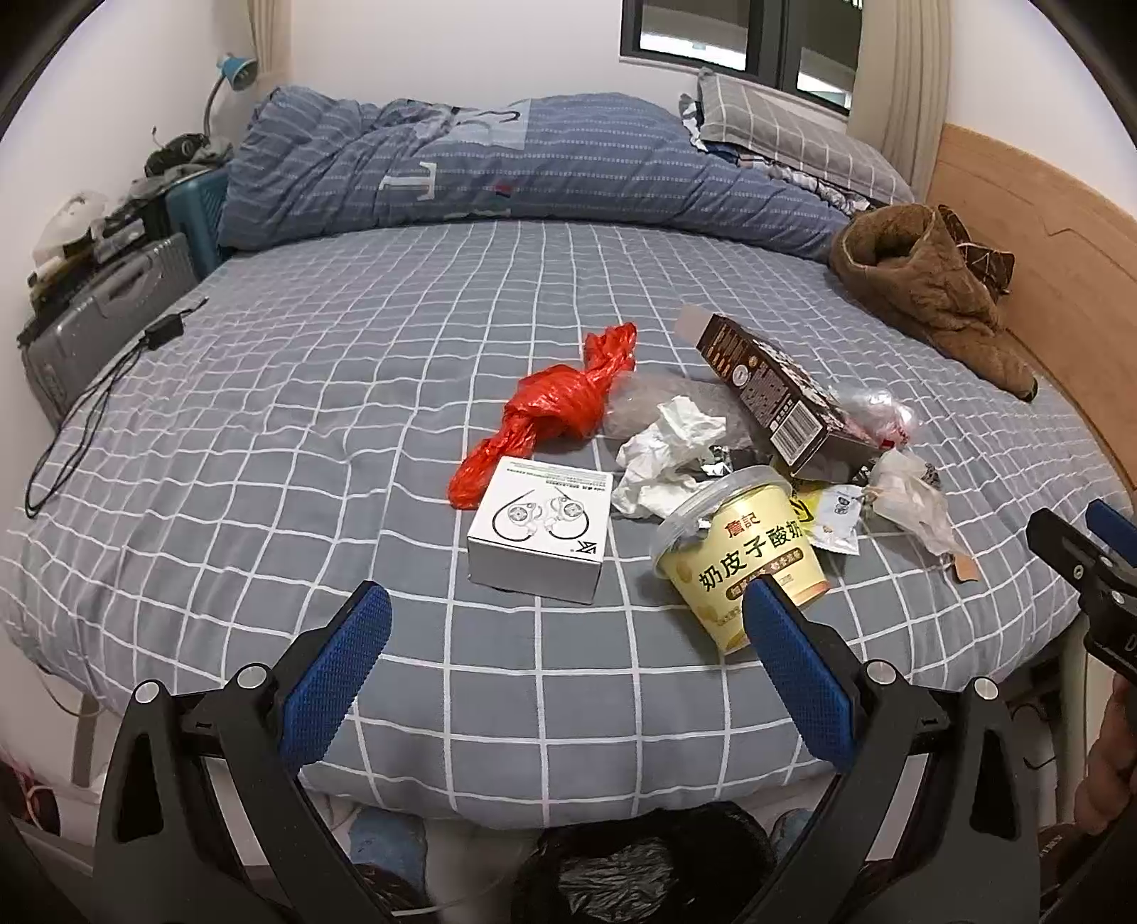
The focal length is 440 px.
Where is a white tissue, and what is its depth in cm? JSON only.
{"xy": [649, 489], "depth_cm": 27.4}
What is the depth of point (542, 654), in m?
0.211
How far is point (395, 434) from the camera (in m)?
0.317
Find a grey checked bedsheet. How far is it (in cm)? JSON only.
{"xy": [274, 460], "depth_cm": 28.8}
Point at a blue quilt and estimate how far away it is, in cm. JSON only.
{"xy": [318, 165], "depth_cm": 65.8}
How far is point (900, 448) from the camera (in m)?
0.316
